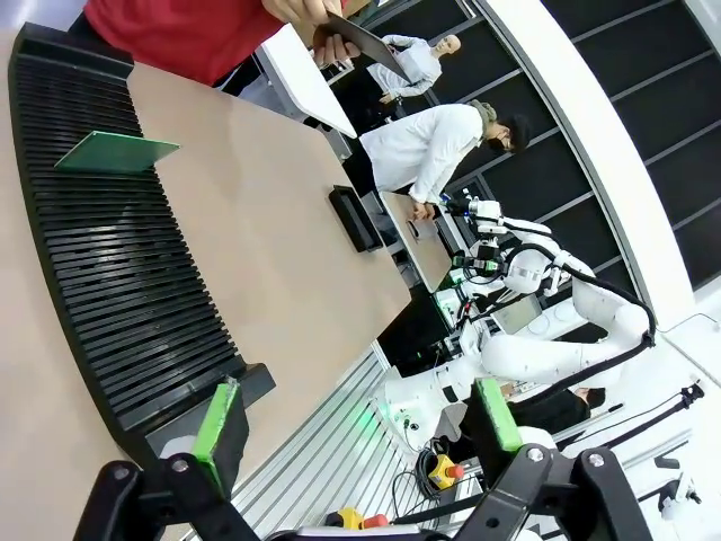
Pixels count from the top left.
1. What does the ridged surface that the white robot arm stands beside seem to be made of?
Metal
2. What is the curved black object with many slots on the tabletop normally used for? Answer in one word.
Holding
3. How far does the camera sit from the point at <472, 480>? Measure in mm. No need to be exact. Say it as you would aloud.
One thousand one hundred eighty-seven millimetres.
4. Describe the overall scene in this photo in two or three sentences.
The view is tilted and shows a lab-like workspace with a curved black slotted rack on a tan tabletop, holding a thin green board. A gripper with green pads is at the edge of the frame, and a white robot arm stands beyond the table. Several people are around the room, including one in a white coat and one in a red top.
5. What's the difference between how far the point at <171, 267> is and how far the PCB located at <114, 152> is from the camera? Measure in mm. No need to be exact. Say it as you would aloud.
Sixty-five millimetres.
